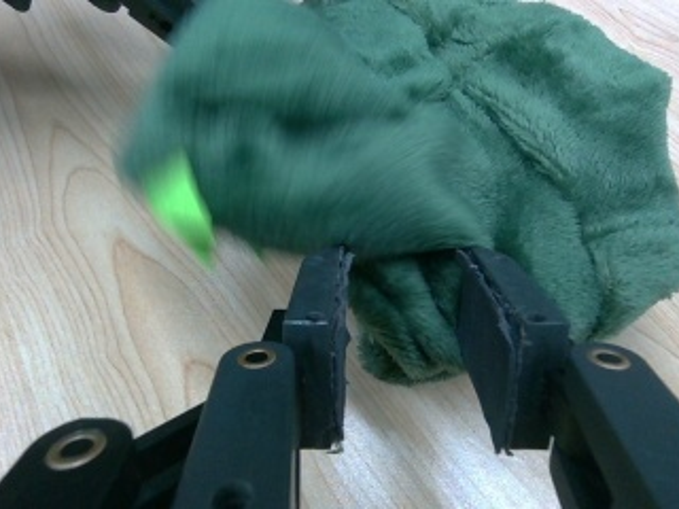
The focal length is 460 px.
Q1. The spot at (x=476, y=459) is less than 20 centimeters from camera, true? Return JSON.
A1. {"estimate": true}

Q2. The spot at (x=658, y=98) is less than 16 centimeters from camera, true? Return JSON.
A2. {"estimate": true}

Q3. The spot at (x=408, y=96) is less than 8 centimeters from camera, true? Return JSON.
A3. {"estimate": false}

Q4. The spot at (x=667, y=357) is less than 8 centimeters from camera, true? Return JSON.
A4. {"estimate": false}

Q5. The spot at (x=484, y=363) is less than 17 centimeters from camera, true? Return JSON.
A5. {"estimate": true}

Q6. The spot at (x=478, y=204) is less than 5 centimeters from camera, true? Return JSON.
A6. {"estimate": false}

